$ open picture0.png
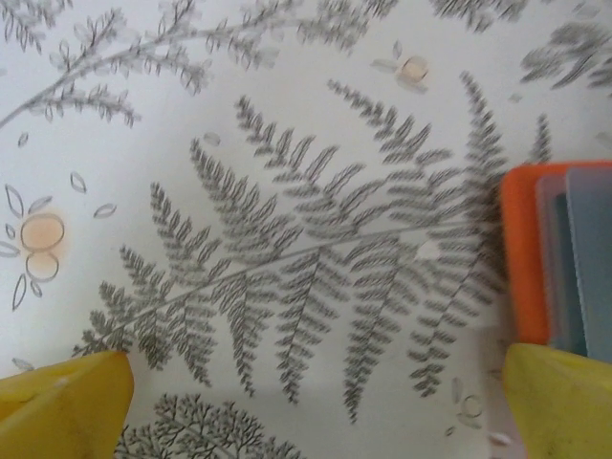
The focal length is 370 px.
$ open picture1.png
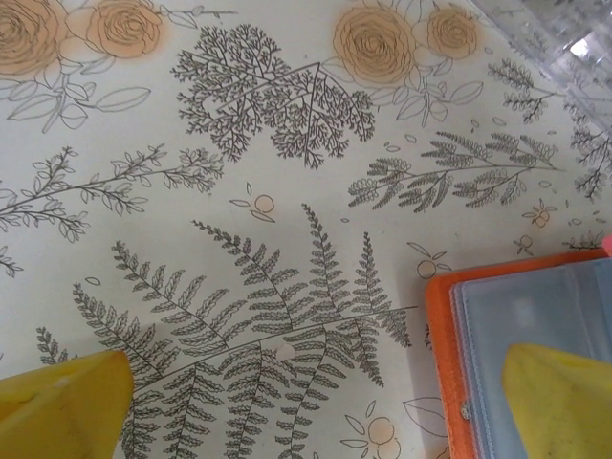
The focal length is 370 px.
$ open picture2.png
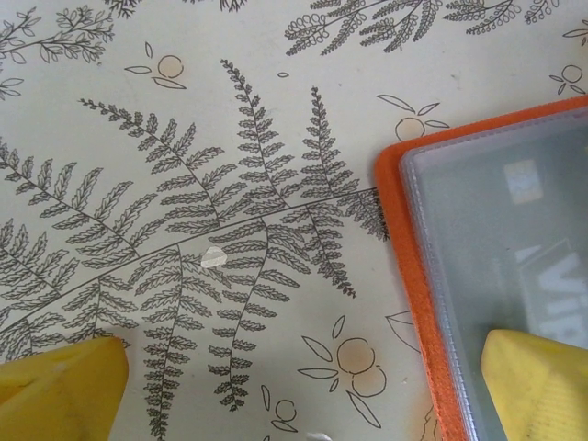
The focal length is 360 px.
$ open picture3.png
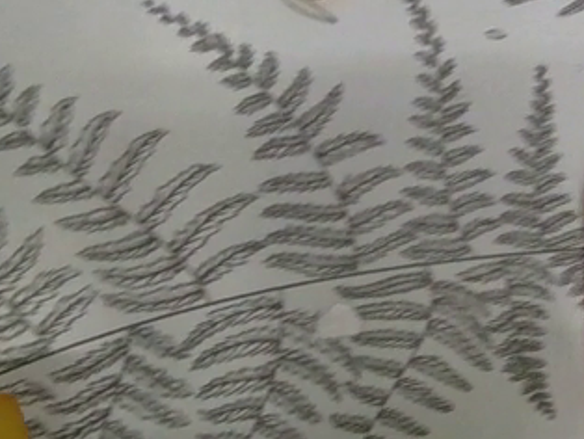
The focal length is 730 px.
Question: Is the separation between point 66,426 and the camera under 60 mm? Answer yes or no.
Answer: No

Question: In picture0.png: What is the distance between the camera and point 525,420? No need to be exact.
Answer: 85 mm

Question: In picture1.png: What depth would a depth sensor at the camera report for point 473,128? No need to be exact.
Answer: 174 mm

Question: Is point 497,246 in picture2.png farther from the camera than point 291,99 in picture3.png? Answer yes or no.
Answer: No

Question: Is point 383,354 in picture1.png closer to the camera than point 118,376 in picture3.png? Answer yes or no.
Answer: No

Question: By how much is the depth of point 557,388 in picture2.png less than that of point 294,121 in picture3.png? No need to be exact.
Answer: 54 mm

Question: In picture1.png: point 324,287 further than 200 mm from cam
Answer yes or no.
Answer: No

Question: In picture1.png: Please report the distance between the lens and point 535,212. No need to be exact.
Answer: 173 mm

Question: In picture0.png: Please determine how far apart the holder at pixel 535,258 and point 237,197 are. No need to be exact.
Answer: 87 mm

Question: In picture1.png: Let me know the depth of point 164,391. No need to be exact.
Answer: 132 mm

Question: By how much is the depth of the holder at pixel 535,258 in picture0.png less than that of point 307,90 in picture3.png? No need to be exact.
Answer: 20 mm

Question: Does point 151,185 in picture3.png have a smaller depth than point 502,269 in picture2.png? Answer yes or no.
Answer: No

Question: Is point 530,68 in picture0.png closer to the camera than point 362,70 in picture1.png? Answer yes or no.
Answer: Yes

